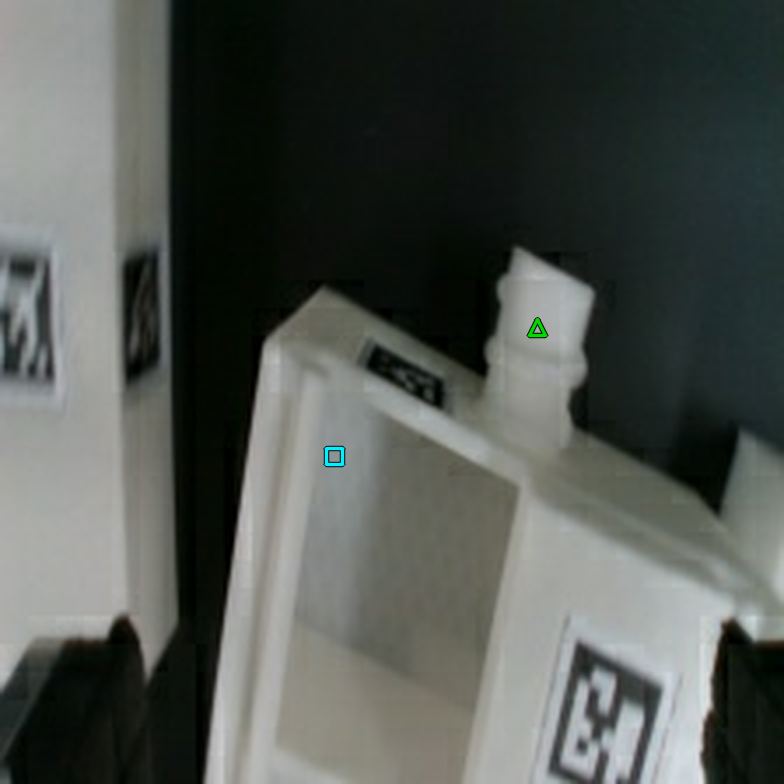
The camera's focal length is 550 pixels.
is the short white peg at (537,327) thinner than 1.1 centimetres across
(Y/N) N
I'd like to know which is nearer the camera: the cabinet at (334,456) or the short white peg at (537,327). the short white peg
